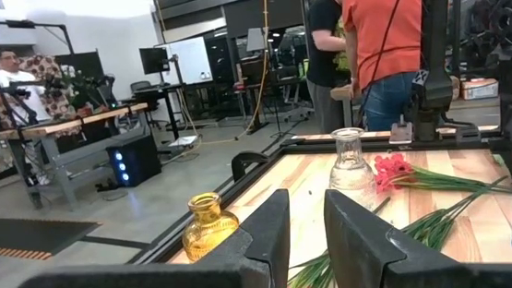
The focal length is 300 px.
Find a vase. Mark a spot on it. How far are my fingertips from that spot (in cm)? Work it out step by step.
Where the fingertips would meet: pixel (306, 204), depth ≈ 11.0 cm
Vase: pixel (352, 174), depth ≈ 45.1 cm
Forward = object depth - fingertip depth = 45.1 - 11.0 = 34.1 cm
Right of the fingertips ≈ 10.1 cm
Down from the fingertips ≈ 1.3 cm
Total distance = √(forward² + right² + down²) = √(34.1² + 10.1² + 1.3²) = 35.6 cm
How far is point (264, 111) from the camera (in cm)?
509.7
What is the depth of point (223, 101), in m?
5.640
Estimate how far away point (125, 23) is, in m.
5.084
